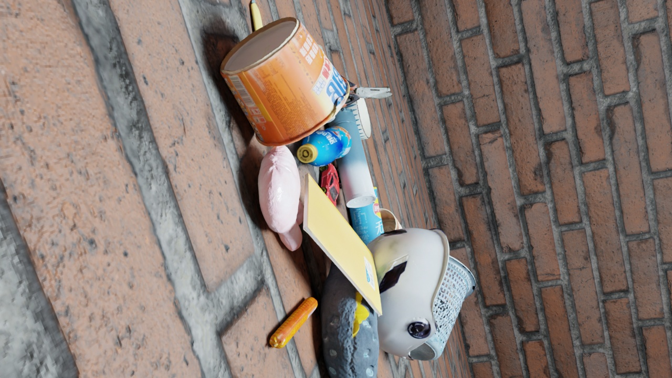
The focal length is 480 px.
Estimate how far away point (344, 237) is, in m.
0.748
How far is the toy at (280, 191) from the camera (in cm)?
67.1
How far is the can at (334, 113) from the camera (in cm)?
92.4
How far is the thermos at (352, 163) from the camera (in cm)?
101.9
